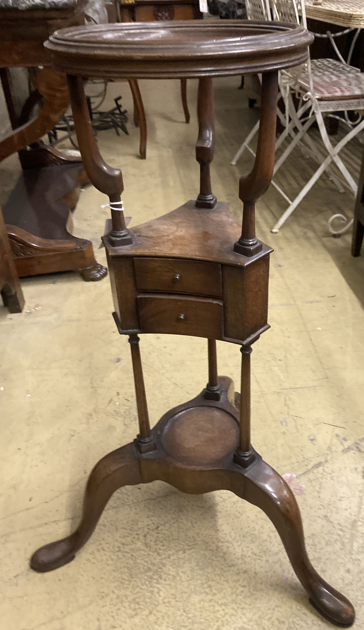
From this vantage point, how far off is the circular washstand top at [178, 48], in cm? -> Its depth is about 84.4 cm.
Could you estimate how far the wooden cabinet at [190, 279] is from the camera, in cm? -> The camera is 102.2 cm from the wooden cabinet at [190, 279].
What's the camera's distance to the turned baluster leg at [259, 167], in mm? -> Roughly 939 mm.
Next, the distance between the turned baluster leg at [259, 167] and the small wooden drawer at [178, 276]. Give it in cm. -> That's roughly 18.8 cm.
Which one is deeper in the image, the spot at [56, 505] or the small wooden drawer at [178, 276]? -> That's the spot at [56, 505].
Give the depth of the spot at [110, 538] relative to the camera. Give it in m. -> 1.311 m from the camera.
